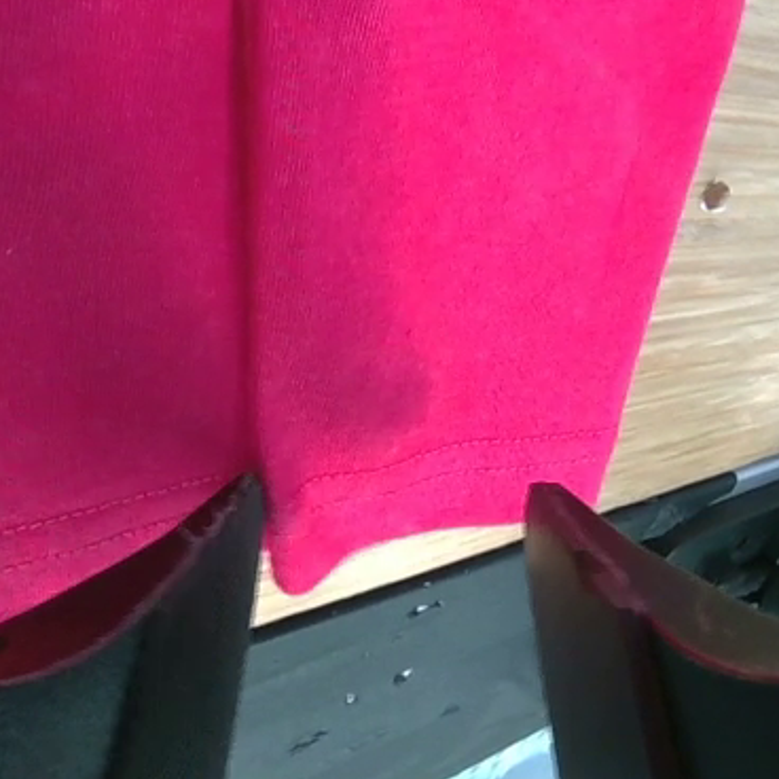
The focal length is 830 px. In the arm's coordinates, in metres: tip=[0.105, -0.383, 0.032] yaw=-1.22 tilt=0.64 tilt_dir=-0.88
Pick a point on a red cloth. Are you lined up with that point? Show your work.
Red cloth: pixel (149, 193)
Spot straight below the gripper: (367, 470)
Offset right in the picture ≈ -0.029 m
Offset up in the picture ≈ 0.062 m
Picture right, in the arm's axes = (cos(yaw), sin(yaw)) = (cos(-1.22), sin(-1.22)) = (0.344, -0.939)
Picture up, in the arm's axes = (-sin(yaw), cos(yaw)) = (0.939, 0.344)
Move = offset right * picture right + offset up * picture up = -0.029 * (0.344, -0.939) + 0.062 * (0.939, 0.344) = (0.048, 0.049) m
Goal = tip + move = (0.105, -0.383) + (0.048, 0.049) = (0.153, -0.334) m
Distance to move = sqrt(0.048^2 + 0.049^2) = 0.069 m
Lined up (within 0.02 m)? 0.069 >= 0.02, so no
